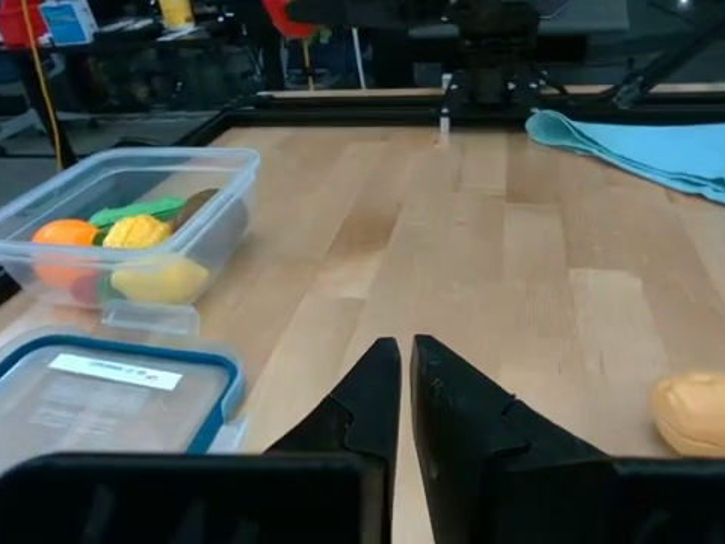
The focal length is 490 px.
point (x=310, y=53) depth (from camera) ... 2242 mm
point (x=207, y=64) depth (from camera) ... 3428 mm
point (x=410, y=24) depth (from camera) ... 319 mm
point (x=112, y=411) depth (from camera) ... 280 mm
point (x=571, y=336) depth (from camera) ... 304 mm
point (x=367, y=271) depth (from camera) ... 380 mm
